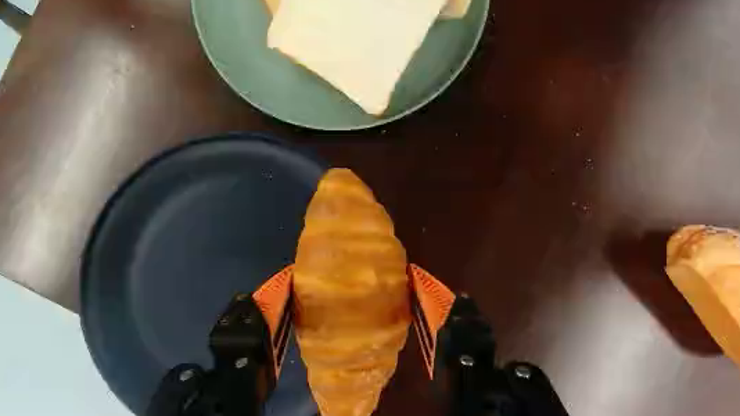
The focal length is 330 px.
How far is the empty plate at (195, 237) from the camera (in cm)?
27.2
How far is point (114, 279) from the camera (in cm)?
28.2
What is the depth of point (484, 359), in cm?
12.4
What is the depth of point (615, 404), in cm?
27.7
